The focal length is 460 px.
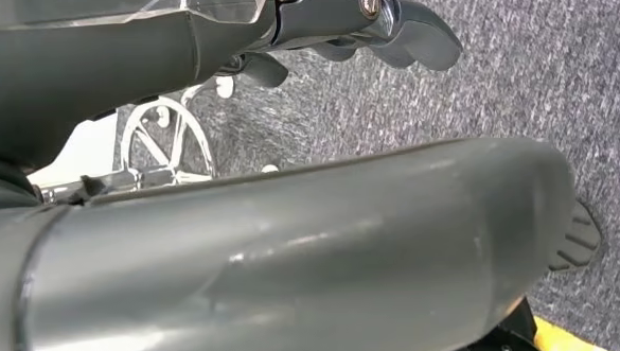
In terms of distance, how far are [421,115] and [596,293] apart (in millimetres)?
299

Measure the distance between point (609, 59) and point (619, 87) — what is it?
0.031 meters

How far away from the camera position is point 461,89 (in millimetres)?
571

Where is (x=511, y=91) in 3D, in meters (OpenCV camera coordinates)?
(0.241, -0.100, 0.534)

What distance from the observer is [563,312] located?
1.734 feet

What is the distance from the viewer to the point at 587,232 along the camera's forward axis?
492mm

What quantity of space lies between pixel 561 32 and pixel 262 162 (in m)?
0.495

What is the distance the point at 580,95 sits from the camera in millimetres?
488

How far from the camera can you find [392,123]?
638mm

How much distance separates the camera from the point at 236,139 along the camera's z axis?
32.66 inches

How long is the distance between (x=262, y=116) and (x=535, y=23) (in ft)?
1.460

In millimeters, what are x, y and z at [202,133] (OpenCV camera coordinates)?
(-195, -78, 858)

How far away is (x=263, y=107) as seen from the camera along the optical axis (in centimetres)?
78.3

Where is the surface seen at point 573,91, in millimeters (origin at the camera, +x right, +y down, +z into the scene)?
(293, -93, 491)

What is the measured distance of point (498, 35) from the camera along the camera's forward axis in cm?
53.3

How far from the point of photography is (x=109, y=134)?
1.016 meters

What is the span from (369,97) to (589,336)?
41.1cm

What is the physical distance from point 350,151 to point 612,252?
36.1 centimetres
